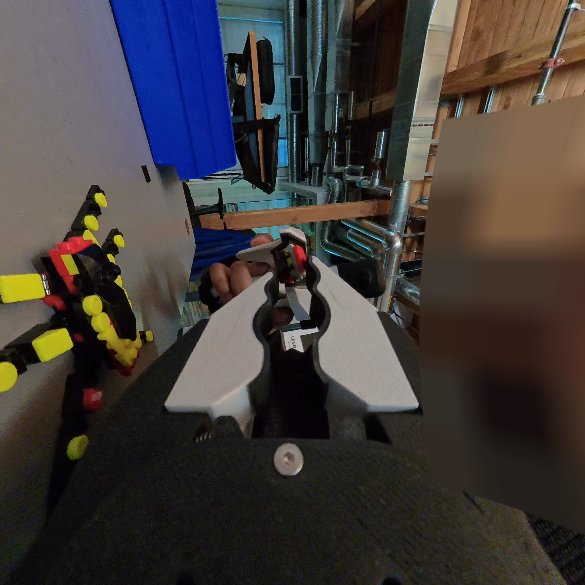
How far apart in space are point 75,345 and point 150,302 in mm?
113

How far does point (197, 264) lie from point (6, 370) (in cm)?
187.9

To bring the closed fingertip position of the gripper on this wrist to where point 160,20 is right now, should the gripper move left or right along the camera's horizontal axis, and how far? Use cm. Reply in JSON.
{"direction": "left", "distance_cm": 13.6}

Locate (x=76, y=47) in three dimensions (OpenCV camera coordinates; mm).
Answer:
(-140, -159, 159)

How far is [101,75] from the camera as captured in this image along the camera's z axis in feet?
0.632

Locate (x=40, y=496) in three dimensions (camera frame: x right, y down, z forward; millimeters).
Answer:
(-83, 67, 81)

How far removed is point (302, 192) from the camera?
15.385 ft

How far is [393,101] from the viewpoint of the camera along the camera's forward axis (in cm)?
313.7

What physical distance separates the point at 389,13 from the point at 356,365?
4.926 m

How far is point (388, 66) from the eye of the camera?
3.290 metres

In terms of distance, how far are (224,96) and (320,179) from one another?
5.151 meters

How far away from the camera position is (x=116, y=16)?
24.7 cm

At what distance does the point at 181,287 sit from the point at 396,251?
273.1 cm

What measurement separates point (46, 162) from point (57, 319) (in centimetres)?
7.4

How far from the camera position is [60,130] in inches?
5.01

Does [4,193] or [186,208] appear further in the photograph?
[186,208]

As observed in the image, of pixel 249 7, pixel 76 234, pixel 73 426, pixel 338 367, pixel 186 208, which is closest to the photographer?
pixel 338 367

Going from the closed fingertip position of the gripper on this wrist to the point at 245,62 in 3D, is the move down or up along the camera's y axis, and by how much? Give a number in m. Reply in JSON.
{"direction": "up", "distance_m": 1.314}

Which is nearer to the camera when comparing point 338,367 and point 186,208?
point 338,367

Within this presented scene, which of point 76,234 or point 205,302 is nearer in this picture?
point 76,234

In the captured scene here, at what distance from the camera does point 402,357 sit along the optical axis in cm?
7.8

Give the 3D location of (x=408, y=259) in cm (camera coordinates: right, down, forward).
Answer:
(166.3, -47.9, 352.0)

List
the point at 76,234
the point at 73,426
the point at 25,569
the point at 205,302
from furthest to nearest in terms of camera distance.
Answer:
the point at 205,302, the point at 76,234, the point at 73,426, the point at 25,569

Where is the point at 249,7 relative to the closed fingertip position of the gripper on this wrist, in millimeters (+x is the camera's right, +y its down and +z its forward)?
(-818, -5390, 4506)

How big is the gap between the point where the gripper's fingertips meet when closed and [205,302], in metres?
0.157

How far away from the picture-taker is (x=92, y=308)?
95mm

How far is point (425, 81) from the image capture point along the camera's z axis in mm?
2194
